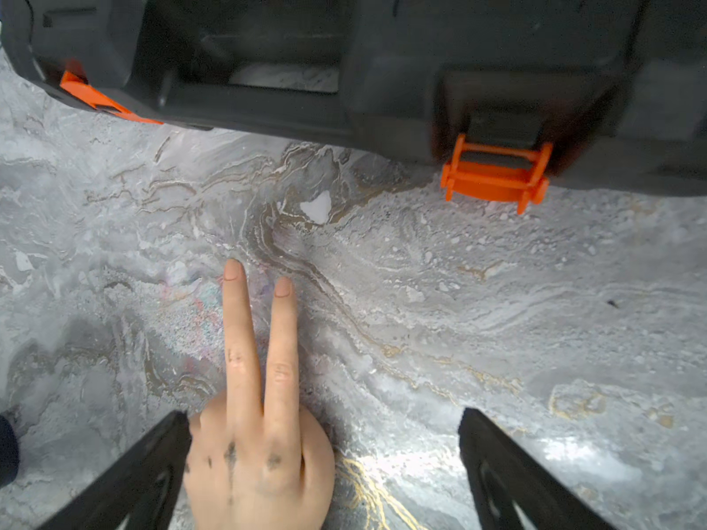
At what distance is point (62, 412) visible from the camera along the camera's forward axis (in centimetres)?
26.7

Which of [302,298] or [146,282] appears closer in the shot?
[302,298]

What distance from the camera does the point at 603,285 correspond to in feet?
0.496

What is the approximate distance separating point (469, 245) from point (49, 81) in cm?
26.3

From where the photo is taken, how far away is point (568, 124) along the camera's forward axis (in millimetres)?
99

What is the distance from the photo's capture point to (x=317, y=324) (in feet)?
0.627

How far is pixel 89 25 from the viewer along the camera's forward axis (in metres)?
0.137

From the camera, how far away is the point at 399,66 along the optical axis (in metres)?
0.093

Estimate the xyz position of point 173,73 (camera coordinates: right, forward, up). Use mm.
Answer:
(-100, 153, 98)

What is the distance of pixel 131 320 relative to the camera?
23.7 centimetres

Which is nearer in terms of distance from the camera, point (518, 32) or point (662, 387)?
point (518, 32)

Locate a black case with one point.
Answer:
(328, 69)

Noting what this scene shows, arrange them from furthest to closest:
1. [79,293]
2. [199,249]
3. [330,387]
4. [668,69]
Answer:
[79,293]
[199,249]
[330,387]
[668,69]

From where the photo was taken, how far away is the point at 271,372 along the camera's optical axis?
6.11 inches

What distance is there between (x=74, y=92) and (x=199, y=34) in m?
0.088

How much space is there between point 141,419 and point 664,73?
0.341 meters

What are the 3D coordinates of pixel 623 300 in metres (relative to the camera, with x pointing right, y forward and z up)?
(0.123, 0.149, -0.015)

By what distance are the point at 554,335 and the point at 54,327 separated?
412 mm
